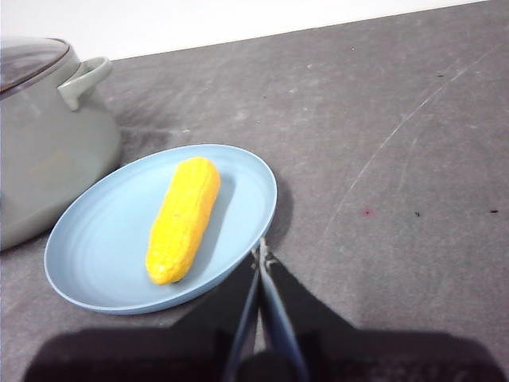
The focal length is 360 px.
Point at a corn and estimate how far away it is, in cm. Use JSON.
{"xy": [184, 216], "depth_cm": 27.3}
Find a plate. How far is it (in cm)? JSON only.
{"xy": [103, 238], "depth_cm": 31.9}
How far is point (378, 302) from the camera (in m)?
0.225
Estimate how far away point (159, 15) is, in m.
0.730
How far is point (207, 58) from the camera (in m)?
0.680
